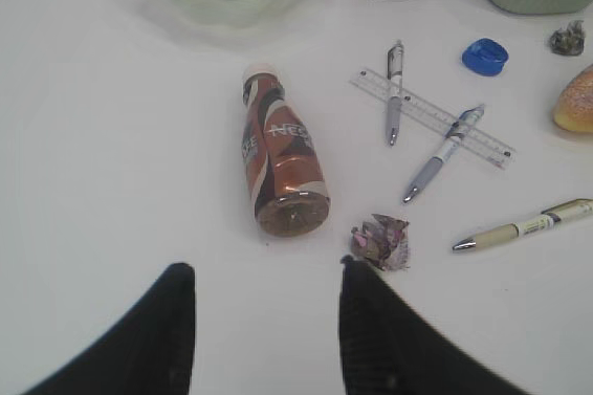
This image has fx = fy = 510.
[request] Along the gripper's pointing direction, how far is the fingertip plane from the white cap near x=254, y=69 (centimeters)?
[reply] 36.1
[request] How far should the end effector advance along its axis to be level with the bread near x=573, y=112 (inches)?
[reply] 13.6
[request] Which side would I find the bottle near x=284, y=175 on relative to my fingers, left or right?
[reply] right
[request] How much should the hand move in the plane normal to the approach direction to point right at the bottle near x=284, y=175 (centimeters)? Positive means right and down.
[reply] [1.5, 6.7]
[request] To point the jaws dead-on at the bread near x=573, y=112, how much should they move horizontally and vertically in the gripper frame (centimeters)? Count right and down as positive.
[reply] [27.4, 5.1]
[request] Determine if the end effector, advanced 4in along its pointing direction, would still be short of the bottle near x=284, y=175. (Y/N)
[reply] Y
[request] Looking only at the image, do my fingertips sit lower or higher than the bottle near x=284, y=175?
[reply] lower
